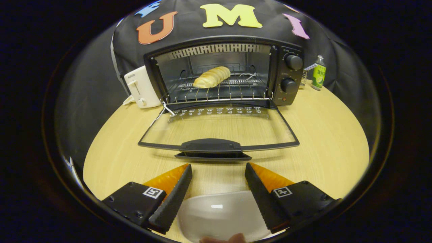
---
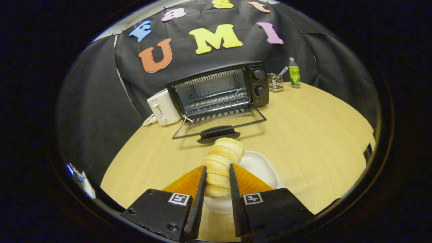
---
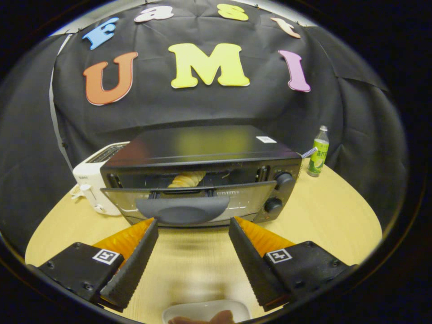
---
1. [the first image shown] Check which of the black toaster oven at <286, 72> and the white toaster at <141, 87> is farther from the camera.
Probably the white toaster.
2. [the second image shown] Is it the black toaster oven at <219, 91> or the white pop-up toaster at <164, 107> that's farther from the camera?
The black toaster oven lies farther out.
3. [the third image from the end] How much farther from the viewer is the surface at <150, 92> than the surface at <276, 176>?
by 0.165 m
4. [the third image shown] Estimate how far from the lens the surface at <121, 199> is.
I'd say 0.145 m.
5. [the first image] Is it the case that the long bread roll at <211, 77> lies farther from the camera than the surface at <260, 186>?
Yep.
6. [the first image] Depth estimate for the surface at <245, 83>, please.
That's 0.283 m.
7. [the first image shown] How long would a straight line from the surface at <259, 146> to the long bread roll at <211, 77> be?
roughly 0.187 m
